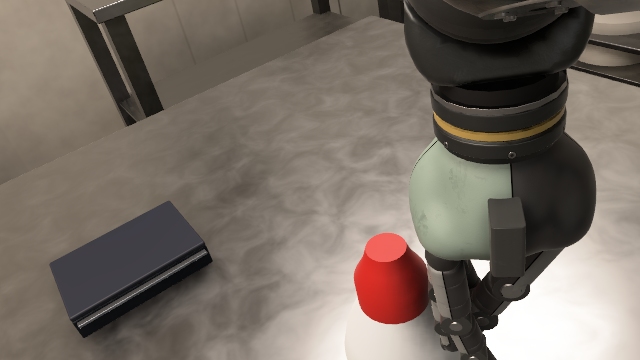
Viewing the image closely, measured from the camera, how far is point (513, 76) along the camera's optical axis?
0.221m

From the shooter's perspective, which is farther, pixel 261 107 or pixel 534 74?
pixel 261 107

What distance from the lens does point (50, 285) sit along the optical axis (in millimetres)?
736

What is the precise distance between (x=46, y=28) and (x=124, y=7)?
0.950 m

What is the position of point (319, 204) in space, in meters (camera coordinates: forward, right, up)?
(0.764, -0.001, -0.035)

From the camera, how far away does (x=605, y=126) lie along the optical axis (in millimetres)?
781

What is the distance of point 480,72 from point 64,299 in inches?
23.81

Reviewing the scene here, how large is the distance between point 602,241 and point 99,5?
4.527 feet

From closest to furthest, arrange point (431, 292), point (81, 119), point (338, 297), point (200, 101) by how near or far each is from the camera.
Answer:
point (431, 292) < point (338, 297) < point (200, 101) < point (81, 119)

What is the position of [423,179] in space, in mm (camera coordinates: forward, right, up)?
(267, 52, 0)

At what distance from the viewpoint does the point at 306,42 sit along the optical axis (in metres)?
2.217

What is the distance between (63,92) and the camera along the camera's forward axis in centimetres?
233.8

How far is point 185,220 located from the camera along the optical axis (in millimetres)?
733

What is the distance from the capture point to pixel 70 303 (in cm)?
64.3

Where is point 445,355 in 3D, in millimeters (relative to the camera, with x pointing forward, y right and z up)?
(381, 90, -126)

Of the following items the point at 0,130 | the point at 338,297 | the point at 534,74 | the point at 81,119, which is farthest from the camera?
the point at 81,119

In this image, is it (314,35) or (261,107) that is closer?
(261,107)

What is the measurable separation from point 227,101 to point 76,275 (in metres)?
0.518

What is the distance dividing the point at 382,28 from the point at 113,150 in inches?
26.13

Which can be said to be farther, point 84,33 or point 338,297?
point 84,33

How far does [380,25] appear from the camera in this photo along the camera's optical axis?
49.92 inches

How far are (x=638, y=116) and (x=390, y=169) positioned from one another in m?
0.374

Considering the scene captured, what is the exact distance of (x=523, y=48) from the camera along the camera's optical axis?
216mm
